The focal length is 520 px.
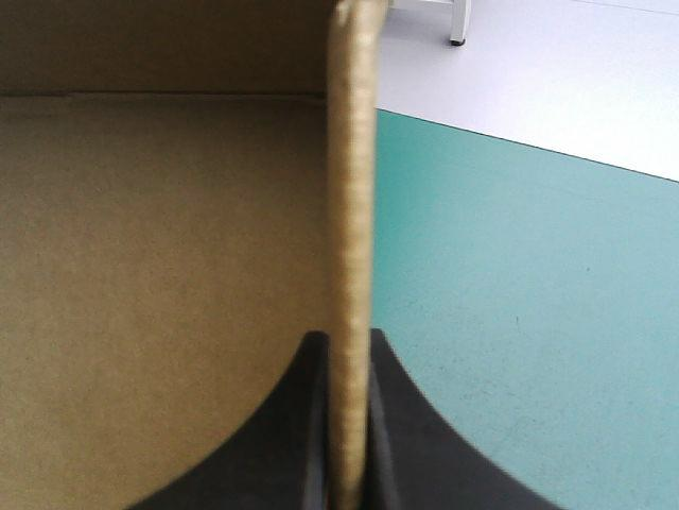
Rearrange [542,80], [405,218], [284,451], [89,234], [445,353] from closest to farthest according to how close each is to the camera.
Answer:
[284,451] < [89,234] < [445,353] < [405,218] < [542,80]

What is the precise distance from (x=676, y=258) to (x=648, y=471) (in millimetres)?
202

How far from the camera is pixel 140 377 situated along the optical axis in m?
0.19

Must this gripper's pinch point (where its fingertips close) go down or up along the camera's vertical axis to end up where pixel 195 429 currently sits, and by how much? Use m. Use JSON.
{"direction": "down", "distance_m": 0.039}

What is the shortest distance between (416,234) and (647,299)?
0.708 feet

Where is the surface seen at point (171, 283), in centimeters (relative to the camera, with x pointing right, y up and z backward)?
(-6.2, -1.9, -19.5)

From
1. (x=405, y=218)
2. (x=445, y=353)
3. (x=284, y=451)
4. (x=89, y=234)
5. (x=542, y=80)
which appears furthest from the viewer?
(x=542, y=80)

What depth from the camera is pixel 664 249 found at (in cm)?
50.3

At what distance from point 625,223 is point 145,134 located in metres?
0.48

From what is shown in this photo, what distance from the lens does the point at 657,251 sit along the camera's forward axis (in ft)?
1.65

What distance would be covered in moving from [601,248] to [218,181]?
434mm

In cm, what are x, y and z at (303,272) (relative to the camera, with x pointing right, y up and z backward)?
(-1.3, -1.6, -19.3)

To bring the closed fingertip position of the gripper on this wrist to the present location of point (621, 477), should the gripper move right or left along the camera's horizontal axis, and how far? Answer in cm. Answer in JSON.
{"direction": "right", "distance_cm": 21.0}

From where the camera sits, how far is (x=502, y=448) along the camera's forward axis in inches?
16.36

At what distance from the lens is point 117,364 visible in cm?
19.3

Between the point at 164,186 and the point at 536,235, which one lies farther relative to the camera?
the point at 536,235

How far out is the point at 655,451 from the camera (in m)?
0.40

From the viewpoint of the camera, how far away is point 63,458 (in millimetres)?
191

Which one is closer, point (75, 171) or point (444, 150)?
point (75, 171)

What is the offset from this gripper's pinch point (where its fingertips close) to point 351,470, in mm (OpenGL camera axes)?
(1, -6, 38)

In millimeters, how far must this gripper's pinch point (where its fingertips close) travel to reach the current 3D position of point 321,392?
32

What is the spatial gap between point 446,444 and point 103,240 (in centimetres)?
16.2

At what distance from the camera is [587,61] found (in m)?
2.04

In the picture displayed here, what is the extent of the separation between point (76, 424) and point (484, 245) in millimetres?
415

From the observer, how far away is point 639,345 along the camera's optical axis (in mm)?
453

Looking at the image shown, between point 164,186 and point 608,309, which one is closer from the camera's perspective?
point 164,186

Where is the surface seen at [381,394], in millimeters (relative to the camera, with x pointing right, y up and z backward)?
(7, -28, -89)
